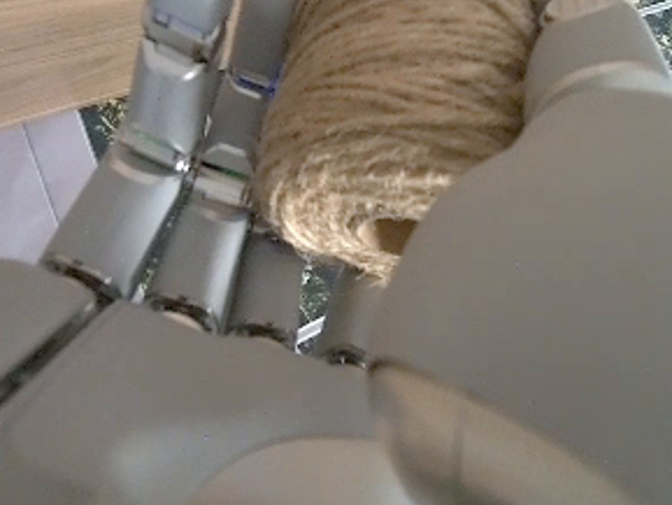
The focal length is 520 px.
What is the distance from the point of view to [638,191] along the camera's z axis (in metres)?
0.05

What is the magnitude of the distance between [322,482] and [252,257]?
0.07 metres

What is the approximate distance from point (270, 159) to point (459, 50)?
40 mm

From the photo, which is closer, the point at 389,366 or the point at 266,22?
the point at 389,366

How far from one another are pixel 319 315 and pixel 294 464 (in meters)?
0.50

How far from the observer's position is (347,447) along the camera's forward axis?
0.205 ft

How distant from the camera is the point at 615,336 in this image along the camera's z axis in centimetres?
4.8

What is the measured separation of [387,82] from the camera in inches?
3.47

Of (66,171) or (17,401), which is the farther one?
(66,171)

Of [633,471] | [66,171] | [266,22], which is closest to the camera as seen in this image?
[633,471]

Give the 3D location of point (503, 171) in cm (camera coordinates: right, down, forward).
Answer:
(2.0, -0.9, 6.2)

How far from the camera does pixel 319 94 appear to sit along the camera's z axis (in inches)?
3.71

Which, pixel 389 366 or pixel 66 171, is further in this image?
pixel 66 171

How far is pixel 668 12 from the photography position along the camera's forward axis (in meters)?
0.86

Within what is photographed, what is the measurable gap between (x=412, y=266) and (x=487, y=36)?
51mm

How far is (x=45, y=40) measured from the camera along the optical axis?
366 millimetres

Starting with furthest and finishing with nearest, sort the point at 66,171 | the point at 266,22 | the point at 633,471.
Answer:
the point at 66,171
the point at 266,22
the point at 633,471

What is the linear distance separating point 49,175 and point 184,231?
452 mm

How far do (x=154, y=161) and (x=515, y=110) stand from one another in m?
0.07

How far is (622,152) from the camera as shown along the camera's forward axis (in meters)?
0.06

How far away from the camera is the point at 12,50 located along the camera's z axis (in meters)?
0.36

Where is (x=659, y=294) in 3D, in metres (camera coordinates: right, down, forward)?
(0.030, 0.003, 0.049)

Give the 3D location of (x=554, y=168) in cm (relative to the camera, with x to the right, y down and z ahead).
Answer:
(2.5, -0.9, 5.9)
